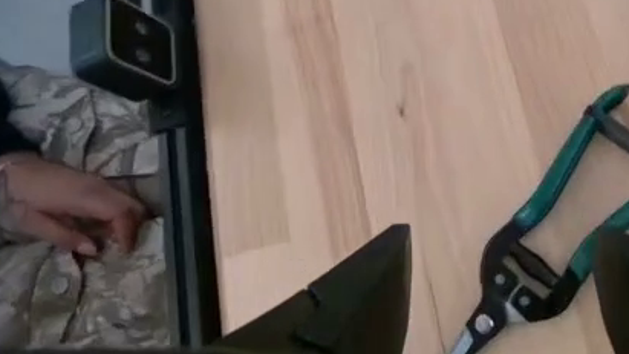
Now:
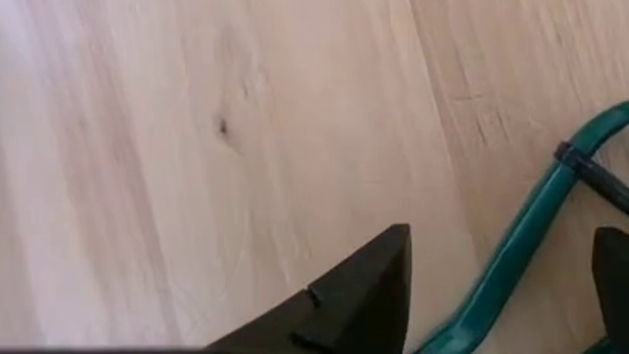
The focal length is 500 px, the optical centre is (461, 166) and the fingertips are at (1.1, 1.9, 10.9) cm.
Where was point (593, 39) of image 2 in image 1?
[602, 57]
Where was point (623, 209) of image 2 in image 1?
[621, 141]
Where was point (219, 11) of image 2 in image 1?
[402, 53]
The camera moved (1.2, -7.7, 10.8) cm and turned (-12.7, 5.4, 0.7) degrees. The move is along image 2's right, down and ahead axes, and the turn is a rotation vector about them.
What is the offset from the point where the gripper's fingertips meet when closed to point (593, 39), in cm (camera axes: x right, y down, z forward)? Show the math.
In image 1: (602, 57)
Lens distortion: small
With the camera's turn undone = (602, 57) rotated by (12.7, -5.4, -0.7) degrees = (559, -65)
Shift in y = -65 - 39 = -104 px
Pixels from centre = -65 - 166 = -231 px
Depth = (focal length · move down - pixels from centre · move ahead) / shift = (500 · (-7.7) - (-231) · 10.8) / (-104) = (-3850 - (-2494.8)) / (-104) = -1355.2 / (-104) = 13.0 cm
Right of the camera = (x - centre x) · depth / focal length = (593 - 461) · 13.0 / 500 = 3.4 cm
Down from the camera = (y - centre y) · depth / focal length = (39 - 166) · 13.0 / 500 = -3.3 cm
Offset = (right, down, depth) - fingertips = (3.4, -3.3, 13.0) - (1.1, 1.9, 10.9) = (2.3, -5.2, 2.1) cm
Between the fingers? no
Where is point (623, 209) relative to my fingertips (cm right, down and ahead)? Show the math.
In image 1: (621, 141)
Lens distortion: small
With the camera's turn undone = (621, 141) rotated by (12.7, -5.4, -0.7) degrees = (574, 27)
Shift in y = 27 - 209 = -182 px
Pixels from centre = 27 - 166 = -139 px
Depth = (focal length · move down - pixels from centre · move ahead) / shift = (500 · (-7.7) - (-139) · 10.8) / (-182) = (-3850 - (-1501.2)) / (-182) = -2348.8 / (-182) = 12.9 cm
Right of the camera = (x - centre x) · depth / focal length = (623 - 461) · 12.9 / 500 = 4.2 cm
Down from the camera = (y - centre y) · depth / focal length = (209 - 166) · 12.9 / 500 = 1.1 cm
Offset = (right, down, depth) - fingertips = (4.2, 1.1, 12.9) - (1.1, 1.9, 10.9) = (3.1, -0.8, 2.0) cm
Between the fingers? no
